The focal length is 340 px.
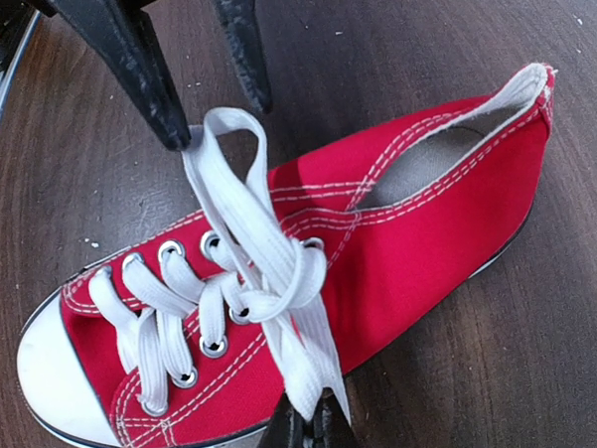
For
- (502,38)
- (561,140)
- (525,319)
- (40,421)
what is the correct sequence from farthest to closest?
(502,38)
(561,140)
(525,319)
(40,421)

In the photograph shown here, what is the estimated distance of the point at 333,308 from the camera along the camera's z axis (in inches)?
4.32

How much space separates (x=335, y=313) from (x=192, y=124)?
131mm

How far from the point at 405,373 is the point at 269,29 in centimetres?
21.4

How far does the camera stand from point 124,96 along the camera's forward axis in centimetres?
19.1

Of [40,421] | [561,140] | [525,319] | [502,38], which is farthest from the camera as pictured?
[502,38]

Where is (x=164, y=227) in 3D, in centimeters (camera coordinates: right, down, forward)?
(-6.7, 0.2, 16.0)

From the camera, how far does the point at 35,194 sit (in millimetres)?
176

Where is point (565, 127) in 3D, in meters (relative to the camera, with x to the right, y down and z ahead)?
(0.168, -0.060, 0.160)

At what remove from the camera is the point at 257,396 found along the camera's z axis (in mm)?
106

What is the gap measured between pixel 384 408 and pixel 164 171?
0.159m

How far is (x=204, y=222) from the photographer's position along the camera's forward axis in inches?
4.02

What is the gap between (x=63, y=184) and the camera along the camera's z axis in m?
0.175

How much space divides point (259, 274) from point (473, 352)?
0.346 ft

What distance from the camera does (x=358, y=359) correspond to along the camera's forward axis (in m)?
0.106

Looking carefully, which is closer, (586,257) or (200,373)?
(200,373)

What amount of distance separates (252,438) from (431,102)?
0.192 meters

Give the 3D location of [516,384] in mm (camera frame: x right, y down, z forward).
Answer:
(101, 76, 122)

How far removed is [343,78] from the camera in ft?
0.587

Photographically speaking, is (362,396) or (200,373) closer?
(200,373)

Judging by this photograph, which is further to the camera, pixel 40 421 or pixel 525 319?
pixel 525 319

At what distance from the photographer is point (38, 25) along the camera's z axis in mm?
248

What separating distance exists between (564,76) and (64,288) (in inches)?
12.50
